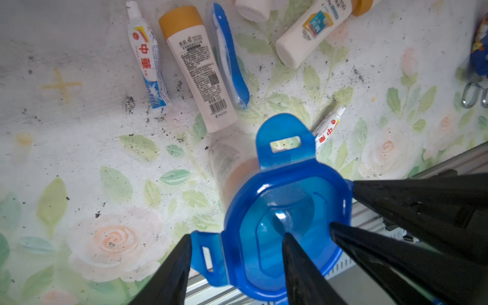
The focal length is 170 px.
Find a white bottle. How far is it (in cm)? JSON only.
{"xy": [198, 71], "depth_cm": 17.6}
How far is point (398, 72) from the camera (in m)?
0.284
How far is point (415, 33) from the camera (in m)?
0.277
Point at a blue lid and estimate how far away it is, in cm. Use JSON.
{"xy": [285, 216], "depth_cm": 10.1}
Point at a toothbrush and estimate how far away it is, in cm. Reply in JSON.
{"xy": [229, 58], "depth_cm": 19.2}
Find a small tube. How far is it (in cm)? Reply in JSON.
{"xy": [148, 61], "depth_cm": 17.1}
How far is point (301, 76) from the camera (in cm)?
23.7
